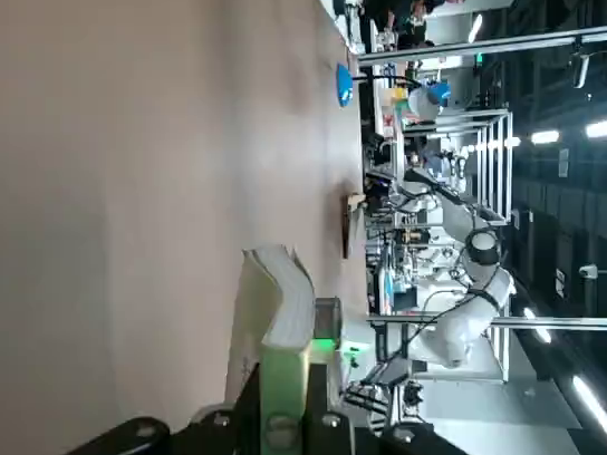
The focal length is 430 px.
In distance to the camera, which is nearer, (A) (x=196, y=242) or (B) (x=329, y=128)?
(A) (x=196, y=242)

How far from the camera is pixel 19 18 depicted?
30.2 centimetres

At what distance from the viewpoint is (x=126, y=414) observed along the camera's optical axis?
1.270ft

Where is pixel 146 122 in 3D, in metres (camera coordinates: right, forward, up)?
(-0.154, 0.433, 0.104)

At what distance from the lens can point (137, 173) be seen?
41.7 centimetres

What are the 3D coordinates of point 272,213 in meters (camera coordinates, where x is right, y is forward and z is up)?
(-0.054, 0.774, 0.024)

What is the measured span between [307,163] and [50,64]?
28.55 inches

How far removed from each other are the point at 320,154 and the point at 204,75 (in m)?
0.642

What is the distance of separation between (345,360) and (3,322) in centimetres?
115.1

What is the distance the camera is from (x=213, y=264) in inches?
22.05

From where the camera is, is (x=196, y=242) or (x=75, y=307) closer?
(x=75, y=307)

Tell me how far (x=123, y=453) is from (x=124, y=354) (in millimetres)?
325

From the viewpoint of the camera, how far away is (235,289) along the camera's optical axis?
0.620m

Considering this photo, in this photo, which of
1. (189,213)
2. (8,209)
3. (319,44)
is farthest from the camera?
(319,44)

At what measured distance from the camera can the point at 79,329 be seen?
1.115 ft

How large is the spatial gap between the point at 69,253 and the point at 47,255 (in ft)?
0.068

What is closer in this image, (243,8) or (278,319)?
(278,319)

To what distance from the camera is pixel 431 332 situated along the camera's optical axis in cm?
128.3

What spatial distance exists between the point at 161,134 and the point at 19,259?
0.683 ft

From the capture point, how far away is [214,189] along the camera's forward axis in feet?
1.871

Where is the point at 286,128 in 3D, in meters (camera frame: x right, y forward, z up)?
(-0.034, 0.873, 0.196)

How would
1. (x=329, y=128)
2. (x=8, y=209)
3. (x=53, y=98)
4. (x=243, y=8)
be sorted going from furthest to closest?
(x=329, y=128), (x=243, y=8), (x=53, y=98), (x=8, y=209)

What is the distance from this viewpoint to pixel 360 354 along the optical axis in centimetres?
131.7
